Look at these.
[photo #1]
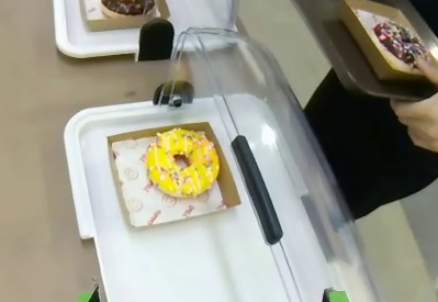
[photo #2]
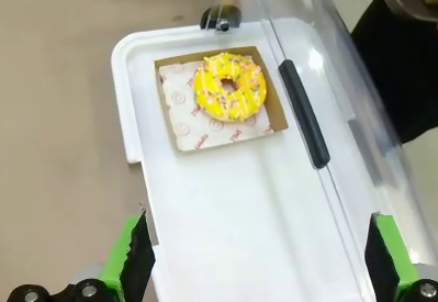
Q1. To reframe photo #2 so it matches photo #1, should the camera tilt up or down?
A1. up

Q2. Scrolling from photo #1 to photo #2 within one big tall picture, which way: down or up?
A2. down

